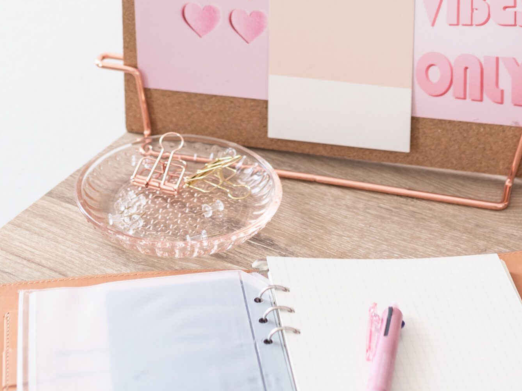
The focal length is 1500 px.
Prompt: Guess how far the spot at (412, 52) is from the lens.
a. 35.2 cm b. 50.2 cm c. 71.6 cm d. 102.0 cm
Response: d

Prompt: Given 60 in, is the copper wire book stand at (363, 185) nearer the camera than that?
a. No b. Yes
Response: b

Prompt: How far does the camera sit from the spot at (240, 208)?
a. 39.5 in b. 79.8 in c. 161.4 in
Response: a

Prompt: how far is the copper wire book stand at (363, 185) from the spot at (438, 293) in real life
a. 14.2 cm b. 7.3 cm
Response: a

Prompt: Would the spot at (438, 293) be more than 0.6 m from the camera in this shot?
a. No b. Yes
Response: b

